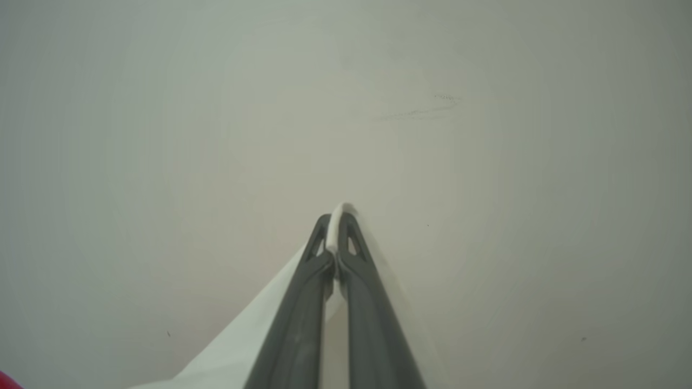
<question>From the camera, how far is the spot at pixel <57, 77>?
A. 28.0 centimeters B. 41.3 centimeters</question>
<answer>B</answer>
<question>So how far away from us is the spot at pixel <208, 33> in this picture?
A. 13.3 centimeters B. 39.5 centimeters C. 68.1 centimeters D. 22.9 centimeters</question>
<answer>B</answer>
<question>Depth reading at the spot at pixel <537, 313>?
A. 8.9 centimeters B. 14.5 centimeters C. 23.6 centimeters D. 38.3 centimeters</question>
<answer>D</answer>
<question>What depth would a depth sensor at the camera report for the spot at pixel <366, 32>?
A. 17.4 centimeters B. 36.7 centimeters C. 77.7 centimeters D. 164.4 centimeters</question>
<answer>B</answer>
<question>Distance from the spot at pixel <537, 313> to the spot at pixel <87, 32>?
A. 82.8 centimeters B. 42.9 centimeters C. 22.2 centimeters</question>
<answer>A</answer>
